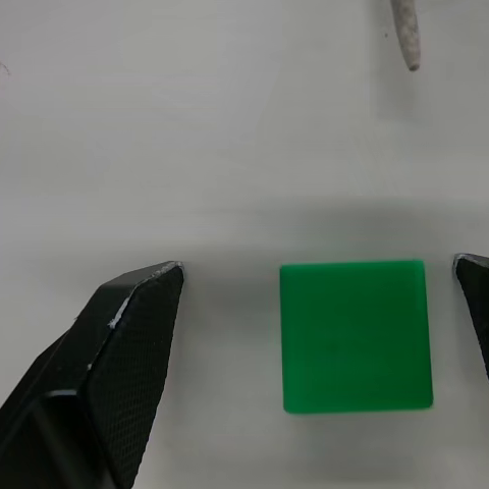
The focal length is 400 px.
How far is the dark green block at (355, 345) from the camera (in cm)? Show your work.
Physical size ≈ 3.0 cm
Opposite edges: (353, 263), (358, 411)
Size in the image = sqrt((358 - 353)^2 + (411 - 263)^2) = 148 px
Distance from the camera = focal length * physical size / size in the image = 400 * 3.0 / 148 = 8.1 cm
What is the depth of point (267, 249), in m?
0.101
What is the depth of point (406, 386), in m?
0.082
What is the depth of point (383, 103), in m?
0.102
